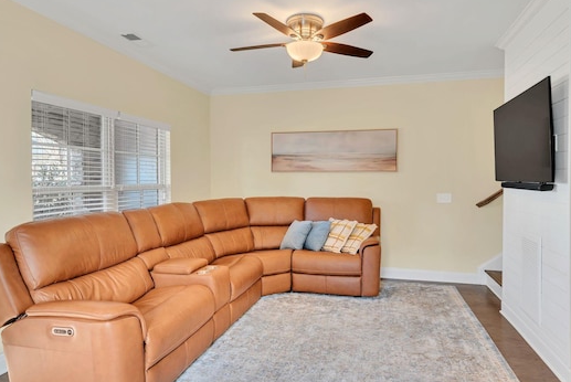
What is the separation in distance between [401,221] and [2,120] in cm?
439

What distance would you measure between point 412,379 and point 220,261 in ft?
7.42

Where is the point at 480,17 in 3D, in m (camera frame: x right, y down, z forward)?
(1.64, -1.46, 2.97)

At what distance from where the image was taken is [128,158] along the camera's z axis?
3904mm

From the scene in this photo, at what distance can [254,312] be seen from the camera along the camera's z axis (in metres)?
3.58

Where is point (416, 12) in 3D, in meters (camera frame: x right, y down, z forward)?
(1.07, -1.45, 2.87)

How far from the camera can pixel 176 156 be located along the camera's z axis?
4.73 meters

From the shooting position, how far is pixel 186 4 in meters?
2.75

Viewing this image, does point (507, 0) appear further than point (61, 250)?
Yes

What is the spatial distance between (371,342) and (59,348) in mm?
2181

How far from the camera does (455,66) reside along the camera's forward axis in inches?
170

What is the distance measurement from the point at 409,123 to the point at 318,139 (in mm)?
1255

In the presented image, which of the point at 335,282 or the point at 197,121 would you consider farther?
the point at 197,121

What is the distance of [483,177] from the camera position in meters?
4.59

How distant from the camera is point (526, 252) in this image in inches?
117

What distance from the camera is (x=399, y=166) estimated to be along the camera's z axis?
4.87m

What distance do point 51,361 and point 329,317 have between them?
7.51 feet

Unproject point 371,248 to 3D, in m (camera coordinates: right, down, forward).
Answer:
(0.96, 0.64, 3.98)

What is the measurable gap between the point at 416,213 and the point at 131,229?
3.56 meters

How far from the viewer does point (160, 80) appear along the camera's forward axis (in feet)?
14.3

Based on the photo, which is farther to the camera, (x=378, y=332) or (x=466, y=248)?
(x=466, y=248)

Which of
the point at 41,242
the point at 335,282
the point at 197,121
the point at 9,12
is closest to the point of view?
the point at 41,242

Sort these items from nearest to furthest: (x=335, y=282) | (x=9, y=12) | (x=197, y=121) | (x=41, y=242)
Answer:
(x=41, y=242), (x=9, y=12), (x=335, y=282), (x=197, y=121)
